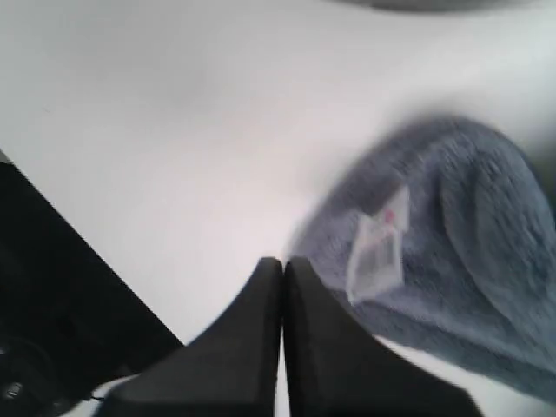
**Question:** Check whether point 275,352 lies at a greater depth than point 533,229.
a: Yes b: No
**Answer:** b

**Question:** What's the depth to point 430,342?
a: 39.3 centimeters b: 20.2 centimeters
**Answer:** b

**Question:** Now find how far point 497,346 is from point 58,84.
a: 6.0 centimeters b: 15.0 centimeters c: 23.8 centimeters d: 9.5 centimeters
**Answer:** c

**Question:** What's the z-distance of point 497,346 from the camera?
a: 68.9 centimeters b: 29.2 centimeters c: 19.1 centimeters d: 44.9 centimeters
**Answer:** c

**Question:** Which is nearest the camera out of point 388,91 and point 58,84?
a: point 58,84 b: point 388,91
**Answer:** b

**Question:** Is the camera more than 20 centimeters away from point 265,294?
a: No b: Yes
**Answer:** a

